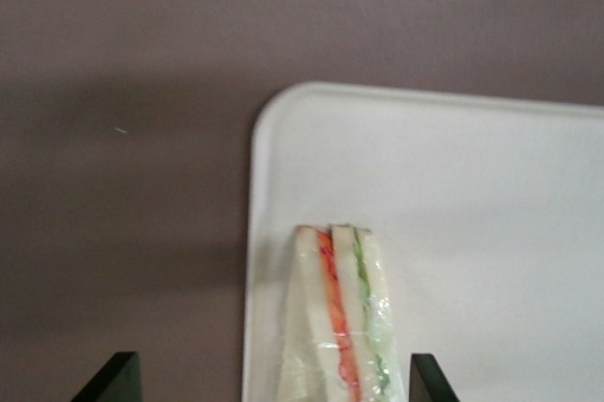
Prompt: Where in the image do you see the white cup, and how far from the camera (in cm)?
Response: No white cup in view, so I can't say.

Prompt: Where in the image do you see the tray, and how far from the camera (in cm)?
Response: 521,229, 29.5 centimeters

